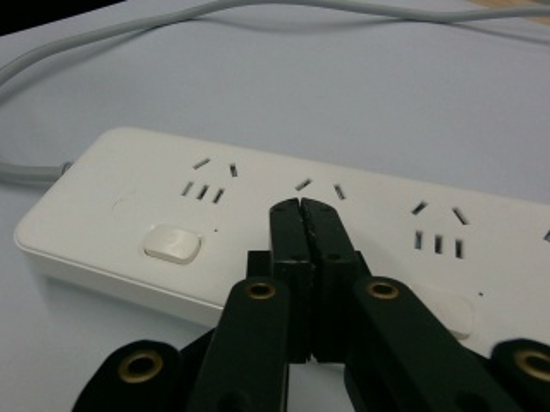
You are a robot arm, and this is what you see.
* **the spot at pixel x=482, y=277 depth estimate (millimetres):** 113
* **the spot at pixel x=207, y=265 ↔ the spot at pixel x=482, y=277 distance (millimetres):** 84
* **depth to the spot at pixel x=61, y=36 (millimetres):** 286
